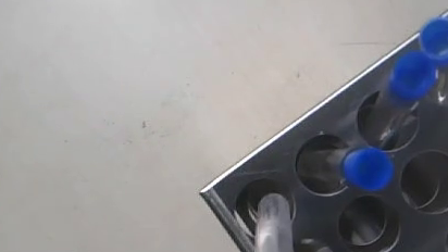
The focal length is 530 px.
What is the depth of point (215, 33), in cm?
27.2
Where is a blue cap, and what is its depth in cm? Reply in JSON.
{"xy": [442, 36], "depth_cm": 15.0}
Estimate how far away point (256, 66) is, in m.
0.271
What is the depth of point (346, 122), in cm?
18.3
